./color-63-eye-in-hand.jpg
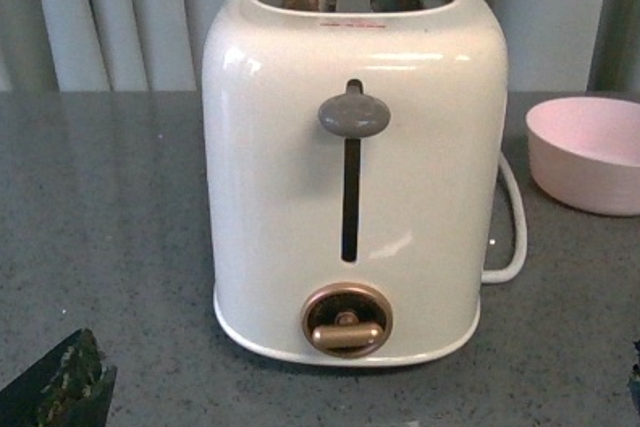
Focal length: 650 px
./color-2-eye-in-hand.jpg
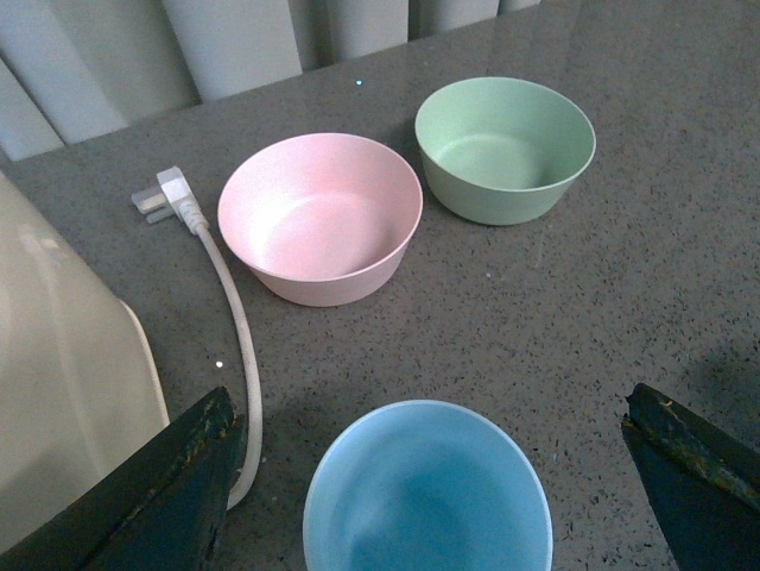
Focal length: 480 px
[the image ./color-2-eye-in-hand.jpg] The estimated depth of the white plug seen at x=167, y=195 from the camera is 311 mm.
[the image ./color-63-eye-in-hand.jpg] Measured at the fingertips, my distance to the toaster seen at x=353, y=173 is 138 mm.
